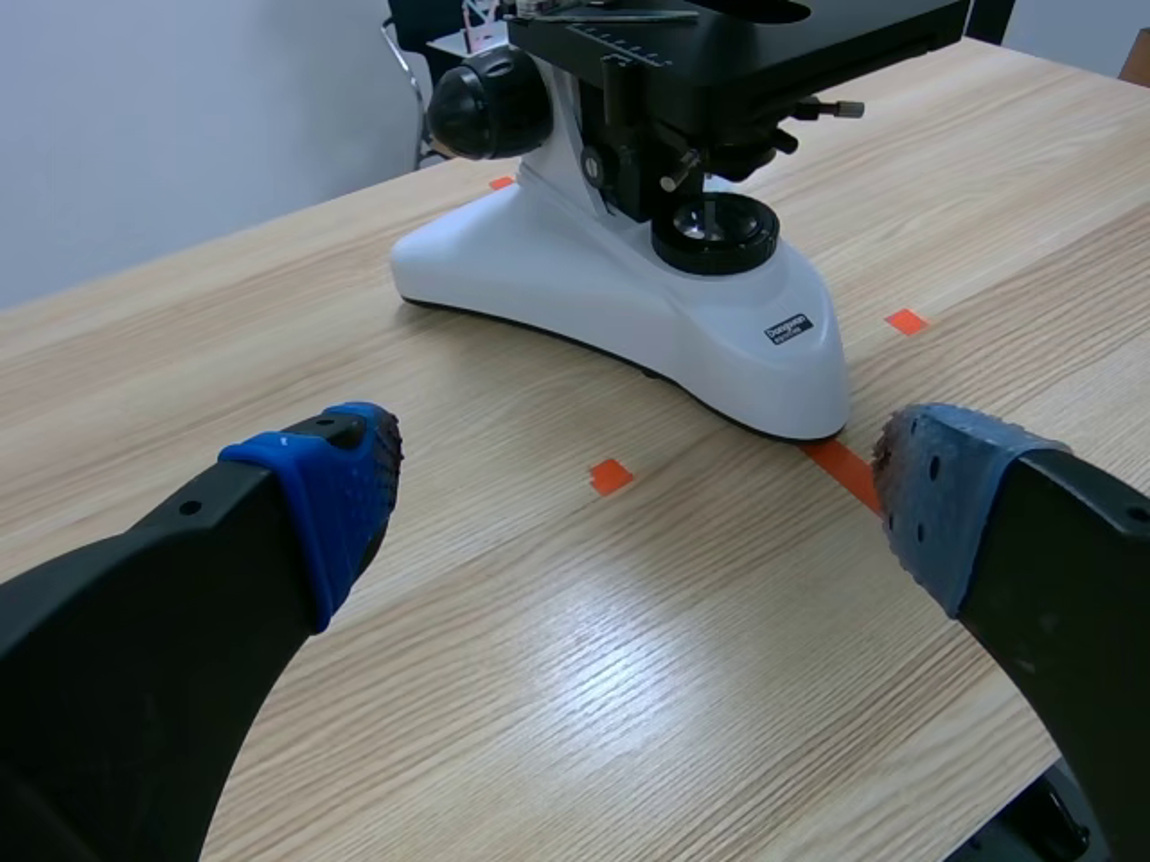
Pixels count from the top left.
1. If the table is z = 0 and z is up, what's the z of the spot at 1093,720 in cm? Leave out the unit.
19.0
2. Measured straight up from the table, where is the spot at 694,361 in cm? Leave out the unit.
3.7
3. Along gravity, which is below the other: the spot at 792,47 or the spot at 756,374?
spot at 756,374
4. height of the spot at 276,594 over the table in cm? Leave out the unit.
19.8
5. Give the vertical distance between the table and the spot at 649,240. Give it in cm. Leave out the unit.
7.4
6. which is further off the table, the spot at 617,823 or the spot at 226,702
spot at 226,702
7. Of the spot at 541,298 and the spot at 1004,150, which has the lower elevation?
spot at 1004,150
